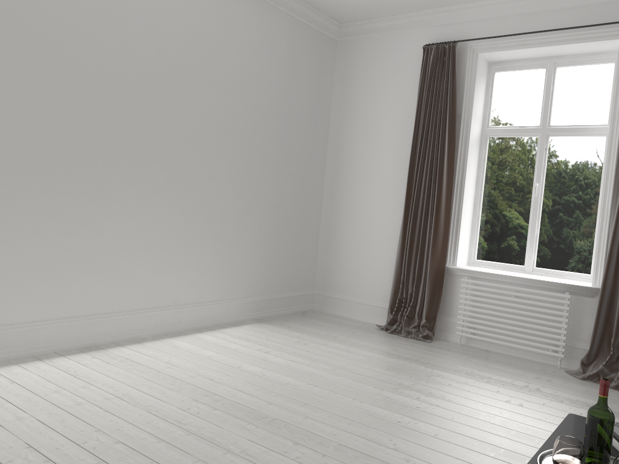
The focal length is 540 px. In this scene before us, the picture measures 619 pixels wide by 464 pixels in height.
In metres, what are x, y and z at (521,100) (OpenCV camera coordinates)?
(1.94, -1.20, 4.90)

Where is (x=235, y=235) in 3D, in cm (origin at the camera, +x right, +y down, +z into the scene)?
(-66, 3, 476)

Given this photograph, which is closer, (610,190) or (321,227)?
(610,190)

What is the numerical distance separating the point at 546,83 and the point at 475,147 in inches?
31.7

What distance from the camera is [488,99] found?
5046 millimetres

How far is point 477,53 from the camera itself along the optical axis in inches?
190

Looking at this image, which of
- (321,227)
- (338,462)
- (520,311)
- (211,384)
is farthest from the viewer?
(321,227)

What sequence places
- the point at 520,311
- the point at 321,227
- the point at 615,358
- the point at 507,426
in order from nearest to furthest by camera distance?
the point at 507,426 → the point at 615,358 → the point at 520,311 → the point at 321,227

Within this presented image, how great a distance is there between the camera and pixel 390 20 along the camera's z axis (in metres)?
5.26

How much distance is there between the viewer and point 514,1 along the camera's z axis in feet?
15.0

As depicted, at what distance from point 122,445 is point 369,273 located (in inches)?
136

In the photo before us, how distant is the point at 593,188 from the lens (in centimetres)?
453

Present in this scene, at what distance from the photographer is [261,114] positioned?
192 inches

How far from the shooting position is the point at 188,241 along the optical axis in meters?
4.34

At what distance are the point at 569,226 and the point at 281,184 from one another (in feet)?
8.57

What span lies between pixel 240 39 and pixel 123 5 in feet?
3.76

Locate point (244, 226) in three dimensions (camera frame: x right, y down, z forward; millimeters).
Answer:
(-587, -52, 4843)

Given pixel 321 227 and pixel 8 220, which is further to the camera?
pixel 321 227

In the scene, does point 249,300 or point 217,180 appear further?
point 249,300

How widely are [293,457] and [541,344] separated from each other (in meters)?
2.79

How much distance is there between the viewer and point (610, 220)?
408 cm

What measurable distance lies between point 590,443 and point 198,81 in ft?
11.9

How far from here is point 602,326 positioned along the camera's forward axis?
407cm
